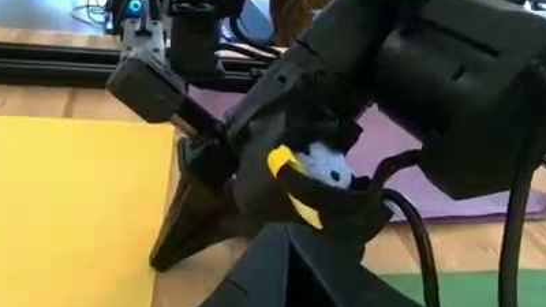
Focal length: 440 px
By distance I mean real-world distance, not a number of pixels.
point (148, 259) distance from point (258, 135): 12.4 cm
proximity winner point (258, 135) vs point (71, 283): point (258, 135)
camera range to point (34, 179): 32.1 cm
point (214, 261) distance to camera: 28.3 cm
